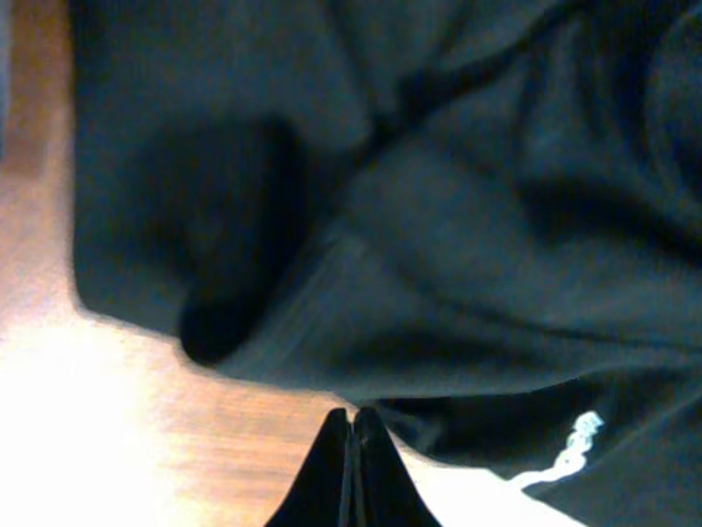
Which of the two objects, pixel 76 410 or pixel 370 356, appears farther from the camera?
pixel 76 410

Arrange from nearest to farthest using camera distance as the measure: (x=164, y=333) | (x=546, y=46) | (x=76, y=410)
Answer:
1. (x=546, y=46)
2. (x=164, y=333)
3. (x=76, y=410)

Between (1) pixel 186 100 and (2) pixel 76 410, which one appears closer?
(1) pixel 186 100

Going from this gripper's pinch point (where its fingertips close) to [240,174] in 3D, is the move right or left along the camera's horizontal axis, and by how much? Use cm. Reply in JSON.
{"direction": "left", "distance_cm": 4.1}

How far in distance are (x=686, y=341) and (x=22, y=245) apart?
25.2cm

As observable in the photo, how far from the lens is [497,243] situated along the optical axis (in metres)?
0.161

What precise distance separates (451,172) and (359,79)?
0.148ft

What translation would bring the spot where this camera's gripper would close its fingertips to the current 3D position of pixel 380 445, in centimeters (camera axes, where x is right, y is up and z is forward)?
(0.4, 0.5, -2.0)

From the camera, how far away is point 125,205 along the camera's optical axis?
0.176 metres

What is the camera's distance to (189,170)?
17.4 centimetres

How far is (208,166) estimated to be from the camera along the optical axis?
0.173 meters

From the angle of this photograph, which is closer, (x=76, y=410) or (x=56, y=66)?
(x=56, y=66)

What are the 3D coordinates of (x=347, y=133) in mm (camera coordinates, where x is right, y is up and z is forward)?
(-1, 45, 167)

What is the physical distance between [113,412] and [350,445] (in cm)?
16.4

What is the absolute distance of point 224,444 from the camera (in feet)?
0.676

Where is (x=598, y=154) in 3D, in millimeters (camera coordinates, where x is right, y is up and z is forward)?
(87, 38, 164)

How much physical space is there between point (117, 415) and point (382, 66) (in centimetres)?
17.6

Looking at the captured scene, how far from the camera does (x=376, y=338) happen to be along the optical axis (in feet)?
0.553

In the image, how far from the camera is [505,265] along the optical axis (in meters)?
0.162

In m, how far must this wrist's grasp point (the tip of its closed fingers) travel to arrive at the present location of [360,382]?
0.075

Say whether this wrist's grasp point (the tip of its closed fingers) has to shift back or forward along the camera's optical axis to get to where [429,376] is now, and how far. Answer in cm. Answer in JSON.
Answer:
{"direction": "forward", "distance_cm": 7.6}

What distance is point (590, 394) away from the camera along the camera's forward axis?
0.184 metres

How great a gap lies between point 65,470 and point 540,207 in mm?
227

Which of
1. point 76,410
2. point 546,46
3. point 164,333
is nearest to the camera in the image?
point 546,46

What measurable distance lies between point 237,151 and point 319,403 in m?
0.107

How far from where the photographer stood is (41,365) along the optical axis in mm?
195

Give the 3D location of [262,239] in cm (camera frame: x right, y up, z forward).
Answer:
(-3.2, 0.9, 17.2)
